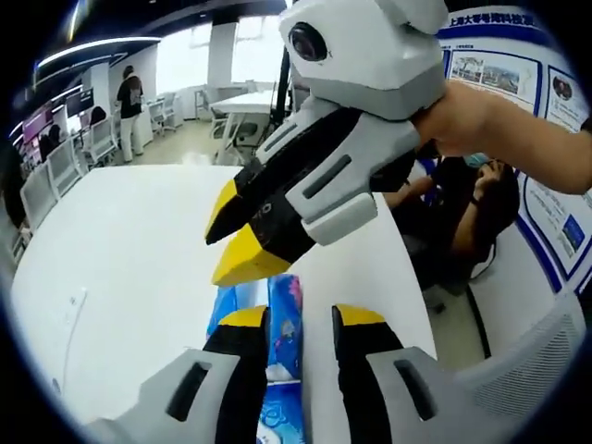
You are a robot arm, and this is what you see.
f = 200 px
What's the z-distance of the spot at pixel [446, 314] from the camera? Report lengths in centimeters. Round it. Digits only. 96
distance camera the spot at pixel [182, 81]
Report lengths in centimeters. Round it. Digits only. 322
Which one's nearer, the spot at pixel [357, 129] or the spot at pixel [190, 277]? spot at pixel [357, 129]
